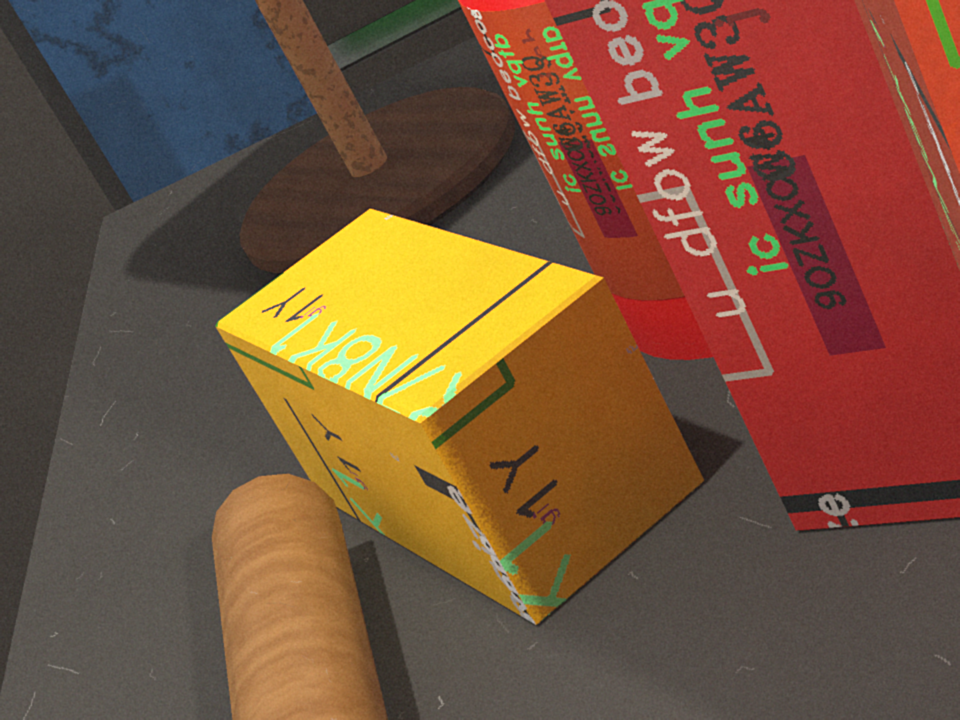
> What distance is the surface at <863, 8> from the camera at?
8.5 in
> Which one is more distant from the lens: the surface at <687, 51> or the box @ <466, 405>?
The box @ <466, 405>
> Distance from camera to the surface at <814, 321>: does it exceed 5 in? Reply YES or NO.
YES
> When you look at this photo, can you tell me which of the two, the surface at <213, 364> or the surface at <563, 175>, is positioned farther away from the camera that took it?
The surface at <213, 364>
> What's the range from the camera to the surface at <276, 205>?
20.7 in
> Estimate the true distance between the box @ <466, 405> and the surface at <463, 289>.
1.3 in
